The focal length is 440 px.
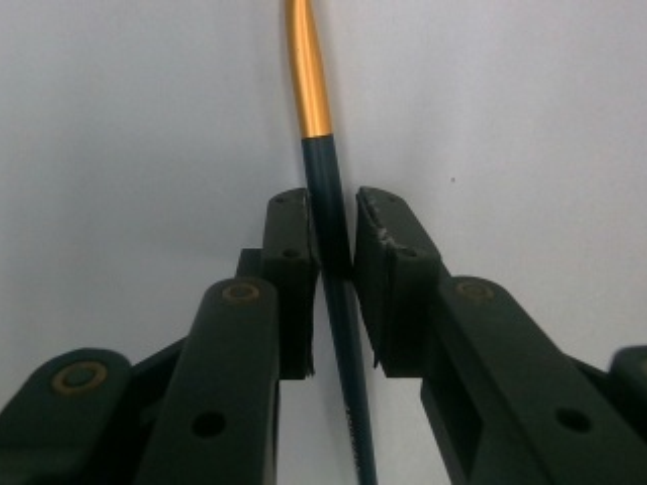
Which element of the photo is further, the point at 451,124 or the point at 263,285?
the point at 451,124

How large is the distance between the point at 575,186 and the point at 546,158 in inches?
0.41

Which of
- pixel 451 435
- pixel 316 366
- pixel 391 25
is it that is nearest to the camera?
pixel 451 435

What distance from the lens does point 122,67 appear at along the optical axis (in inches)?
3.67

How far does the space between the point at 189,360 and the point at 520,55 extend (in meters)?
0.092

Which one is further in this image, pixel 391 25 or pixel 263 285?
pixel 391 25

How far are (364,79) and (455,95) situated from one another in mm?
21

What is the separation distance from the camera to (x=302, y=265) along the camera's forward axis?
70mm

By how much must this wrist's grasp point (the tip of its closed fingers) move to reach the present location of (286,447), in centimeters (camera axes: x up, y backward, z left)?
(-5.2, -1.1, 1.6)

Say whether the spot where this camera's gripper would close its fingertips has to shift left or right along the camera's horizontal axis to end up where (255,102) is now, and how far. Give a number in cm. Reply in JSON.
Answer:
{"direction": "left", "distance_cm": 2.0}

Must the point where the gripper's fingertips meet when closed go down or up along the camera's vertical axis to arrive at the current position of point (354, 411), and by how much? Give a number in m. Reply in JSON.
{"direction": "down", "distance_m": 0.036}

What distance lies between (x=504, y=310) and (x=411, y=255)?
0.052ft

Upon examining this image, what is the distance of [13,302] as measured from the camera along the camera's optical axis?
0.108m

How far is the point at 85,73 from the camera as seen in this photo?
0.093 metres

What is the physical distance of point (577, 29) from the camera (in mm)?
96

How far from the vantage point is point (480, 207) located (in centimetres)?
10.6

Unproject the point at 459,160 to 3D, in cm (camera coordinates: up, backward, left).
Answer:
(1.9, -10.3, -3.2)

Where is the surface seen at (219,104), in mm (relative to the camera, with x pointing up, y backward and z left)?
(31, -96, 23)

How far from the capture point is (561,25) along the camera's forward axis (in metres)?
0.095

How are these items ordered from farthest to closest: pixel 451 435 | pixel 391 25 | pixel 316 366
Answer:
pixel 316 366
pixel 391 25
pixel 451 435

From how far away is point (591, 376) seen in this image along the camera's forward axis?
62mm

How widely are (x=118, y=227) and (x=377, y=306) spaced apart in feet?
0.215

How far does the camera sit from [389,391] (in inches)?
4.69

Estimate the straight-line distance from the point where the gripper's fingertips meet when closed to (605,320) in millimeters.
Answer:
70

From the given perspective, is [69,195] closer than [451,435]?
No

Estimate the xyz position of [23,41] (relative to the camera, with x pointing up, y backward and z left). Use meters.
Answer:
(0.043, -0.091, 0.064)

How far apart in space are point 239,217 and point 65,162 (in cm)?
4.1
